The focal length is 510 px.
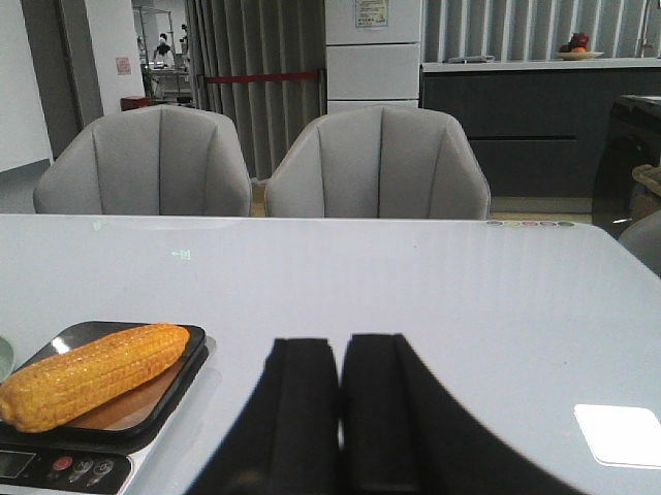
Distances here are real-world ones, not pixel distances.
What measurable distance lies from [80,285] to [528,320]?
551 millimetres

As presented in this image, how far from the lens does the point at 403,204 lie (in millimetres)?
1147

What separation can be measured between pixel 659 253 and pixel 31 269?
870 mm

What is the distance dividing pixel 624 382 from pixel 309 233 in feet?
1.630

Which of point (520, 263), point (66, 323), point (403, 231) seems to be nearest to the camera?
point (66, 323)

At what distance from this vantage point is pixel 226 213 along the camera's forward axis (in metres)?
1.128

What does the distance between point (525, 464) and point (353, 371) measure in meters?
0.042

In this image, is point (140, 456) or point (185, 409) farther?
point (185, 409)

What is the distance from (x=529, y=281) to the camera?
0.636m

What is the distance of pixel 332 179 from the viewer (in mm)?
1160

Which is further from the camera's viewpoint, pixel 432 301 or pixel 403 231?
pixel 403 231

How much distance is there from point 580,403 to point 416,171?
2.490 feet

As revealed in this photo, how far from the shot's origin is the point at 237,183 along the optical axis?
1.107 meters

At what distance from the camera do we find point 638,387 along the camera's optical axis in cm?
43.6

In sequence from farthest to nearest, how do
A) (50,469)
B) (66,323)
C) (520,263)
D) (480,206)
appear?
(480,206) > (520,263) > (66,323) > (50,469)

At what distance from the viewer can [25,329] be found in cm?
55.9

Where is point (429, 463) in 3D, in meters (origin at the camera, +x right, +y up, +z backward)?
(0.015, -0.034, -0.077)

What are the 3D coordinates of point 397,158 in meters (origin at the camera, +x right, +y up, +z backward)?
(0.157, 0.175, -1.147)

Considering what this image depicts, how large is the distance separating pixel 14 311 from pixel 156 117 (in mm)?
736

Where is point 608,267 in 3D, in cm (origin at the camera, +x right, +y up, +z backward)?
(36.7, -4.2, -66.9)

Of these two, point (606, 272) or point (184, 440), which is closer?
point (184, 440)

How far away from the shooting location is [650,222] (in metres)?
0.732

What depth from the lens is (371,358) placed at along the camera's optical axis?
4.49 inches
